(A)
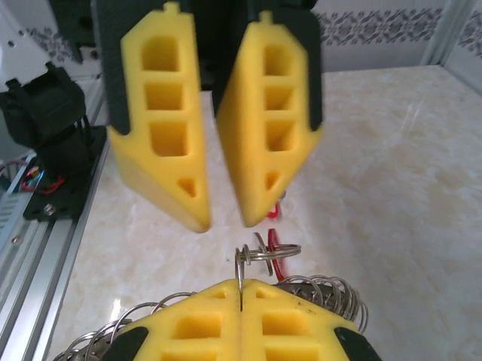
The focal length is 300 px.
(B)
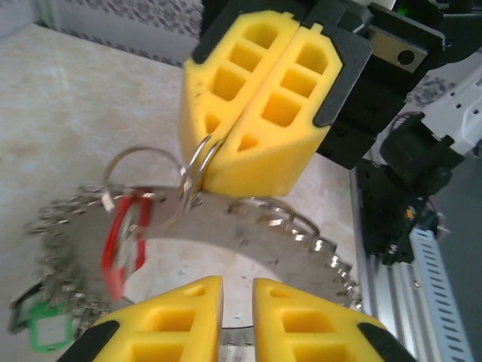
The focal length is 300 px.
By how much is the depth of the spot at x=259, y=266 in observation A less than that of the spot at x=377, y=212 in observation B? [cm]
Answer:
11.2 cm
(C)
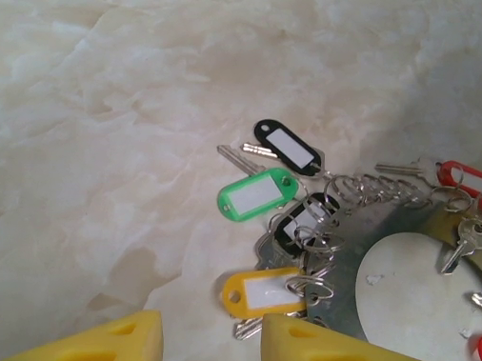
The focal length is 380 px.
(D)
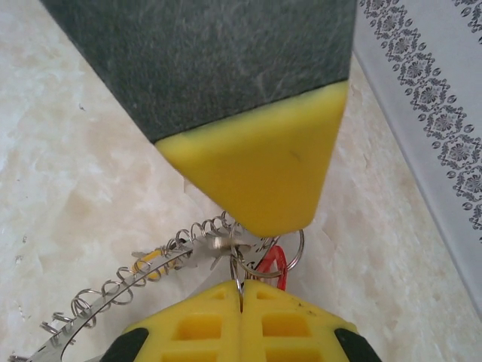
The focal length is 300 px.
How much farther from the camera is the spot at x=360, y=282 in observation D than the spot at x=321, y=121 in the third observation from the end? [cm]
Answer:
28.9 cm
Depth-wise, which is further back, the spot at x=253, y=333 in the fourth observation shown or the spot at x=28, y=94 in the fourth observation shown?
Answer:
the spot at x=28, y=94 in the fourth observation shown
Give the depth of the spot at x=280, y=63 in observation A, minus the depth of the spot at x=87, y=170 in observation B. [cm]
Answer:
-31.0 cm
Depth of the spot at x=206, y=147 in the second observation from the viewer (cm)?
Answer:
about 8.4 cm
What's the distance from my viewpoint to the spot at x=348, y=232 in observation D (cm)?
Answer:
about 40.3 cm
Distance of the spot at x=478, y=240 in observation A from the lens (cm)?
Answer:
about 35.2 cm
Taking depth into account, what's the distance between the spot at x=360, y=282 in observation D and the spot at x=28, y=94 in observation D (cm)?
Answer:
about 42.3 cm
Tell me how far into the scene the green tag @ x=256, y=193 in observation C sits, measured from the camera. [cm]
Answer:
about 21.5 cm
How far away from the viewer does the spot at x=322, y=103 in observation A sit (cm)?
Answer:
about 9.7 cm
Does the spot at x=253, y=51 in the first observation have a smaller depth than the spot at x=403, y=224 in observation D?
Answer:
yes
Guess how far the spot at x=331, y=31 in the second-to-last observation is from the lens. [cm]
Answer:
about 31.3 cm
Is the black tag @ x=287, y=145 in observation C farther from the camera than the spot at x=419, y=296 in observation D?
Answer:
no
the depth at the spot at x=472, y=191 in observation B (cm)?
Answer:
about 55.3 cm
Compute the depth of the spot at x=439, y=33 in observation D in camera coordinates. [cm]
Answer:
about 53.0 cm
